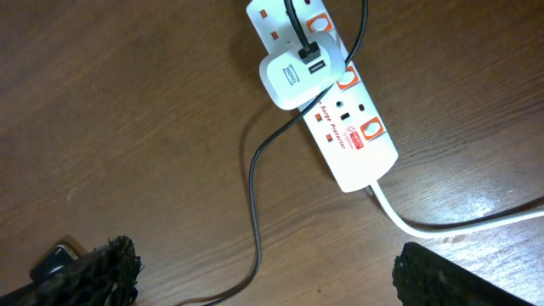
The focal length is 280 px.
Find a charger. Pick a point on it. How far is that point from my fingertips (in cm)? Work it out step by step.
Where the fingertips would meet: at (269, 253), depth ≈ 9.5 cm
Charger: at (299, 72), depth ≈ 22.7 cm
Forward = object depth - fingertip depth = 22.7 - 9.5 = 13.2 cm
Right of the fingertips ≈ 2.5 cm
Down from the fingertips ≈ -10.0 cm
Straight-line distance = sqrt(forward^2 + right^2 + down^2) = sqrt(13.2^2 + 2.5^2 + (-10.0)^2) = 16.7 cm
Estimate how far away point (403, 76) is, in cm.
27.5
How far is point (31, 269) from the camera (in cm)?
35.9
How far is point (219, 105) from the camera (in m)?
0.30
